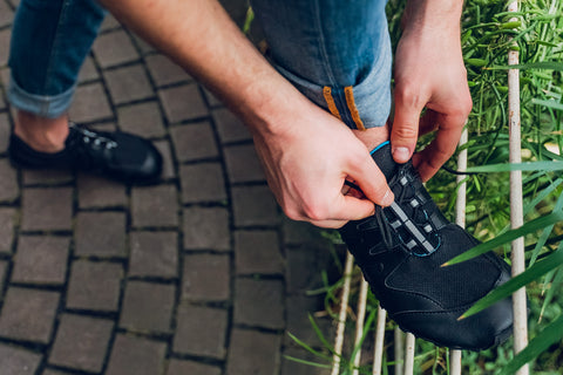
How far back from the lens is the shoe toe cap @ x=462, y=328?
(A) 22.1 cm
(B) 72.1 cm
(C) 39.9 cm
(B)
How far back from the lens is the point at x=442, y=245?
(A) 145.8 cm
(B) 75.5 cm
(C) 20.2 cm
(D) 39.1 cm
(B)
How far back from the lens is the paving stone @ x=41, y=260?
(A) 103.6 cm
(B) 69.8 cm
(A)
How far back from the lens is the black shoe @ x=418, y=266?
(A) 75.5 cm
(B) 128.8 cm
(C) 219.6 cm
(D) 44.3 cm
(A)
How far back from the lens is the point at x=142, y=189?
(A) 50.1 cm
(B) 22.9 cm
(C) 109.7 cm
(C)
